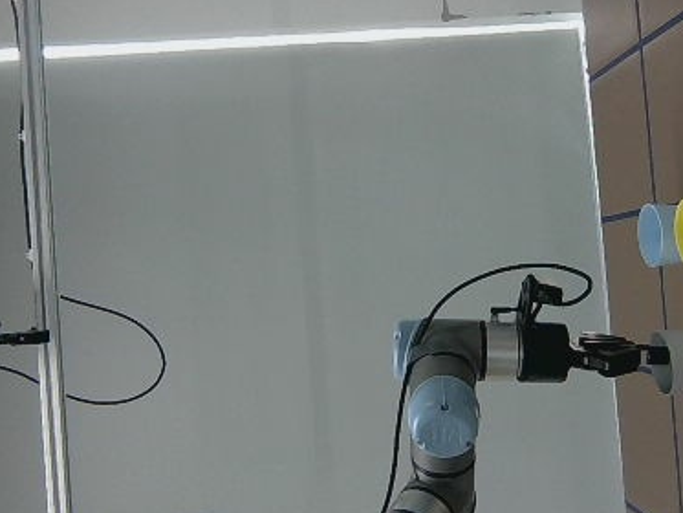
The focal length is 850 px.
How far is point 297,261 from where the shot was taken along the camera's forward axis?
2.451 meters

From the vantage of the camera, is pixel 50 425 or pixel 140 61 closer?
pixel 50 425

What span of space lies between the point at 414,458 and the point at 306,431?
1517mm

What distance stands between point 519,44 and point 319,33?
58.7 centimetres

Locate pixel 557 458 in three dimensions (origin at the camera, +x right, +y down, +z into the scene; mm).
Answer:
(614, 576, 2404)

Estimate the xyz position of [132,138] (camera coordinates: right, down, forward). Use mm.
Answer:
(-591, -337, 2469)

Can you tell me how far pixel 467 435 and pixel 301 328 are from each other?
5.177 feet

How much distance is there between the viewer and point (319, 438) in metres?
2.451

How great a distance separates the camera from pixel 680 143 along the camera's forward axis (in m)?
1.075

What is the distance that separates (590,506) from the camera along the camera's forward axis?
2.395m

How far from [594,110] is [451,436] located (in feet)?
2.432

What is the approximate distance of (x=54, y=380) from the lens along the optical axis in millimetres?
1400

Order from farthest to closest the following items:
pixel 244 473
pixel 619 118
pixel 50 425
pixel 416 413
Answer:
pixel 244 473 → pixel 50 425 → pixel 619 118 → pixel 416 413

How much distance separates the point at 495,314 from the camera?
3.567 ft

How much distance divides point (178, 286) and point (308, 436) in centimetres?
56.2

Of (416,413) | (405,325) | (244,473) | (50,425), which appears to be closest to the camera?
(416,413)

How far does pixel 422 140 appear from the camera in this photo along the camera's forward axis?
2460 millimetres

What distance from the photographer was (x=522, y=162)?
246.5 centimetres

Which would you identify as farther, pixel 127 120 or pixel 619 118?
pixel 127 120

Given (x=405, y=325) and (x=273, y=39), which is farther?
(x=273, y=39)

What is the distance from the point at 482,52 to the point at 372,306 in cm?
81.3

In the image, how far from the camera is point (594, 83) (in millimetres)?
1391

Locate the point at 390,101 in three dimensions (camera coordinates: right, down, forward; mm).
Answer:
(144, -450, 2461)
